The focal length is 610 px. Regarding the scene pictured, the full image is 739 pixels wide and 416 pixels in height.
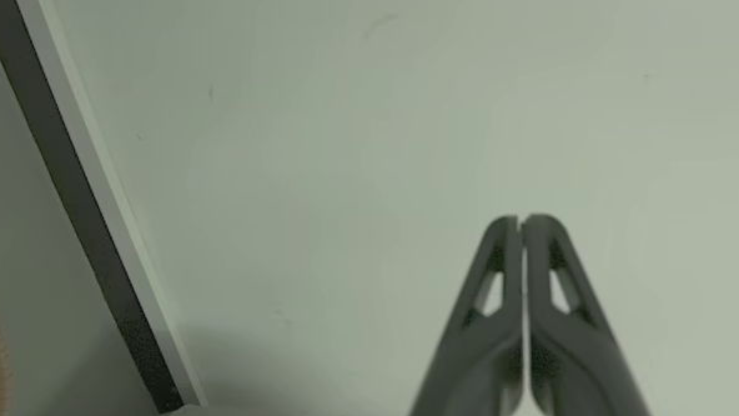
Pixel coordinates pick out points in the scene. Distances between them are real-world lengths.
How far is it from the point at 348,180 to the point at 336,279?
0.457 feet

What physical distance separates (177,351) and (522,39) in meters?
0.601

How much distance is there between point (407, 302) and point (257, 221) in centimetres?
19.3

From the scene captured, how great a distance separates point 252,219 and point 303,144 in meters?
0.120

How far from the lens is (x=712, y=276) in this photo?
0.623 metres

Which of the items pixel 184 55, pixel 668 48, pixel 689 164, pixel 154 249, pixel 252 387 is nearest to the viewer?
pixel 668 48

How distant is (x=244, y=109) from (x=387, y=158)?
0.480 ft

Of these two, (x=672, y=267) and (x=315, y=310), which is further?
(x=315, y=310)

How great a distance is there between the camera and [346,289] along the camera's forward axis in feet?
2.442

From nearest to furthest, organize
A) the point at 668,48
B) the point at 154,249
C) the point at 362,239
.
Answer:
the point at 668,48 → the point at 362,239 → the point at 154,249

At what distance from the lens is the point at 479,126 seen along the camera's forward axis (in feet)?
1.923

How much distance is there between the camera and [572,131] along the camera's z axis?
56.6cm

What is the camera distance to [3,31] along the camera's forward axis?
2.097 feet

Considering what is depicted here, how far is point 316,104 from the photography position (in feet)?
2.015

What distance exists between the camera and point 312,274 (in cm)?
74.1

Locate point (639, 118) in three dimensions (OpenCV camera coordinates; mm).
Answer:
(256, -86, 543)

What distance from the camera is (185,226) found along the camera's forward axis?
74.1 cm

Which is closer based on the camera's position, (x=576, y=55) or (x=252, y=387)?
(x=576, y=55)

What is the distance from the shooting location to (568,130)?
56.7cm

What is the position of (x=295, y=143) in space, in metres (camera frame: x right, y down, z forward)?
(-0.071, -0.066, 0.645)

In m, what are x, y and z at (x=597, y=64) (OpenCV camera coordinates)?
(0.205, -0.132, 0.524)

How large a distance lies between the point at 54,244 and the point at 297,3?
39.2cm

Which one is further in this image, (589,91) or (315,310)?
(315,310)
